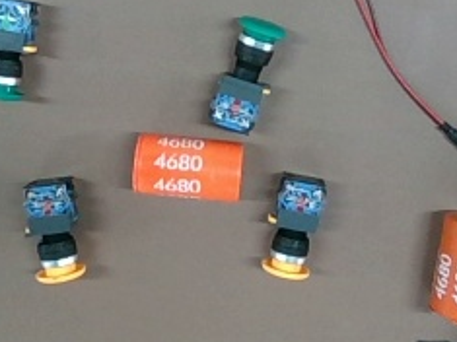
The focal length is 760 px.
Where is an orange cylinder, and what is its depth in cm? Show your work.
Position in the image: (175, 166)
Edge pixels: (135, 162), (241, 173)
Span in pixels = sqrt((241 - 135)^2 + (173 - 162)^2) = 107 px
Actual span ≈ 8.0 cm
Distance from the camera = focal length * actual span / span in pixels = 760 * 8.0 / 107 = 56.8 cm
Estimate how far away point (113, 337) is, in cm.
62.1
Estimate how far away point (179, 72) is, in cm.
59.8
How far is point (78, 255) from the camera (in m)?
0.61
